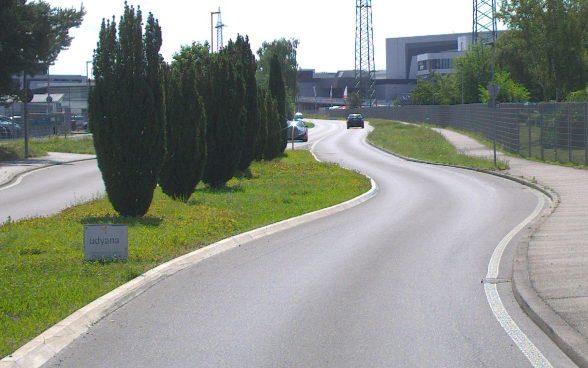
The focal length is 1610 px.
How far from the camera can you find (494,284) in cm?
1586

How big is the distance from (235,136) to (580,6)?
36.9 meters

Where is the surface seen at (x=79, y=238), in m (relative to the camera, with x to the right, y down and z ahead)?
(-2.65, 0.67, 19.97)

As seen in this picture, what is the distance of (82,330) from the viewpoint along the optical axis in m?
12.1

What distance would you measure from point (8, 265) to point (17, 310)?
405 cm

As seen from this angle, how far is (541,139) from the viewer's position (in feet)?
197

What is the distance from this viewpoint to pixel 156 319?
13220 mm

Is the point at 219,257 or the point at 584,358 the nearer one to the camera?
the point at 584,358

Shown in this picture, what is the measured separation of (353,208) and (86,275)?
46.5 ft

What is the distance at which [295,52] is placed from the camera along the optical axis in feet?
219

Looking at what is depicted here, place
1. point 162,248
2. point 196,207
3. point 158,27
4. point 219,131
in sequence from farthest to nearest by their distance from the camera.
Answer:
point 219,131 > point 196,207 > point 158,27 > point 162,248

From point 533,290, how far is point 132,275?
4279mm

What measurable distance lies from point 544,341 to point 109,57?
14.7 m

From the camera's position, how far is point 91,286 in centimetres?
1524

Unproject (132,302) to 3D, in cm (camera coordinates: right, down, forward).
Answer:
(-143, 105, 1435)

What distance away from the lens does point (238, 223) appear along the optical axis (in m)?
23.8

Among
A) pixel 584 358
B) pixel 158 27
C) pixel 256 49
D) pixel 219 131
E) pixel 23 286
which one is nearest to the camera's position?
pixel 584 358

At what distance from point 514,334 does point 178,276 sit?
19.2 feet

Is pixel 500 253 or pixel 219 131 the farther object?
pixel 219 131

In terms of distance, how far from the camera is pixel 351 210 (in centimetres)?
2949

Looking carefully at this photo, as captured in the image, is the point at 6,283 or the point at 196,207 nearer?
the point at 6,283

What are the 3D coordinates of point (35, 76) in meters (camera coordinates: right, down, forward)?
(-9.94, -4.11, 62.44)

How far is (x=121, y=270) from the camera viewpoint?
16.9 m
